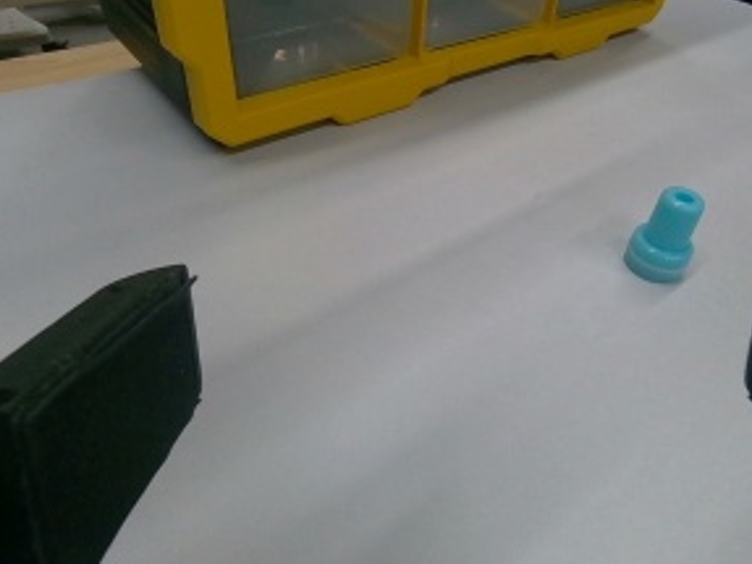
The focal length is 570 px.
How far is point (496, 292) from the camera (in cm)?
23.4
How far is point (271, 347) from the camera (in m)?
0.204
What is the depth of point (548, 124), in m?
0.344
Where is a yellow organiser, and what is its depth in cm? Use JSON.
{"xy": [294, 32], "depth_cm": 28.4}
